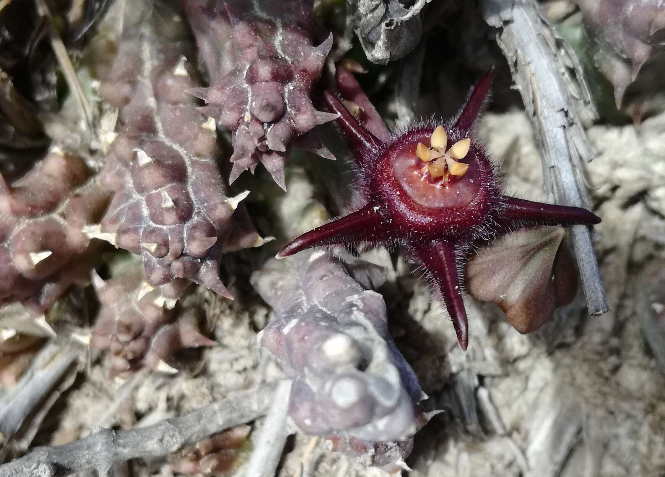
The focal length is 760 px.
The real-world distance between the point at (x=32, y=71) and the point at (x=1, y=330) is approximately 1 in.
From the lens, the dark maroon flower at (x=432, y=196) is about 2 in away.
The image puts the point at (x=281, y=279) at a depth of 3 in.
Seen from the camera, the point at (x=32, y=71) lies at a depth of 3 in.
